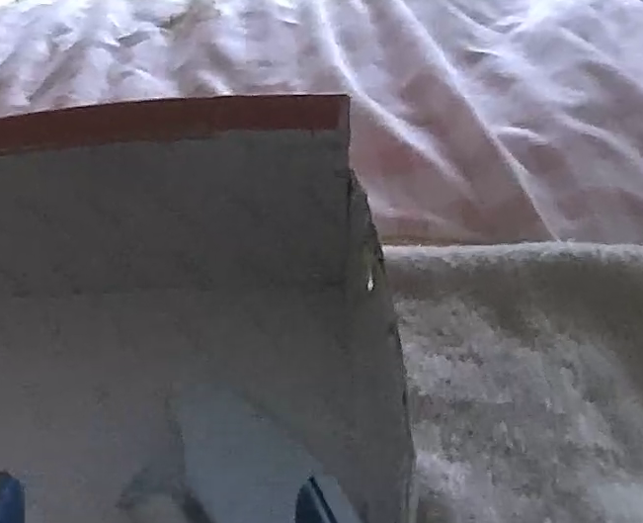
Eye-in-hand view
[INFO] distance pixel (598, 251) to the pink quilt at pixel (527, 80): 15 cm
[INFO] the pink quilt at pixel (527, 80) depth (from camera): 36 cm
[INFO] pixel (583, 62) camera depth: 36 cm
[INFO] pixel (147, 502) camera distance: 17 cm
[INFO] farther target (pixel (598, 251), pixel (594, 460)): Pixel (598, 251)
